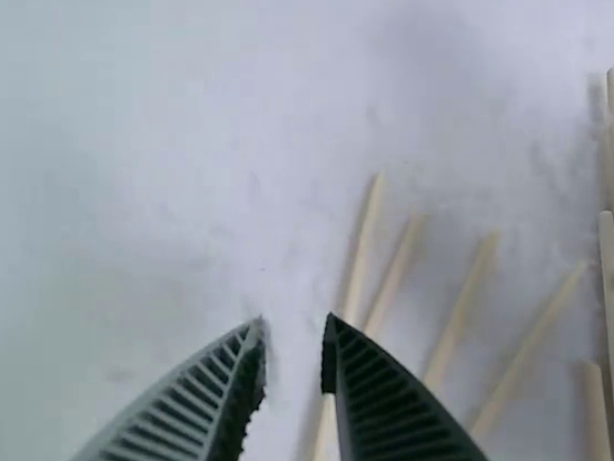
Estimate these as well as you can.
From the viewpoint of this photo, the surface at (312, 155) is 20.6 cm away.
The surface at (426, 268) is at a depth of 19.7 cm.
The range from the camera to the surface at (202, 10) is 21.9 cm.
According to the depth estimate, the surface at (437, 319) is 19.4 cm from the camera.
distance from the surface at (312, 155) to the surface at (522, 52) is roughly 9.1 cm
